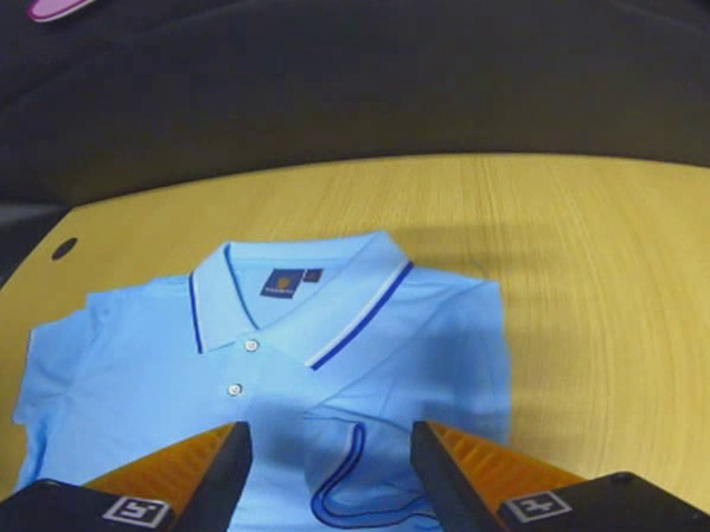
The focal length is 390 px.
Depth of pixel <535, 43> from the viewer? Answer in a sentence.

Seen from the camera, pixel <535, 43> lies at a depth of 247 millimetres.

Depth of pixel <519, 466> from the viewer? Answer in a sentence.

Seen from the camera, pixel <519, 466> lies at a depth of 100 millimetres.

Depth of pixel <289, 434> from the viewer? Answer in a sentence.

Seen from the camera, pixel <289, 434> lies at a depth of 208 millimetres.

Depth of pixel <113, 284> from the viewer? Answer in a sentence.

Seen from the camera, pixel <113, 284> lies at a depth of 368 millimetres.

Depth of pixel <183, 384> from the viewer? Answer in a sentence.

Seen from the camera, pixel <183, 384> lies at a depth of 245 millimetres.

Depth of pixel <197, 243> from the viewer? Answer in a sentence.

Seen from the camera, pixel <197, 243> lies at a depth of 381 millimetres.

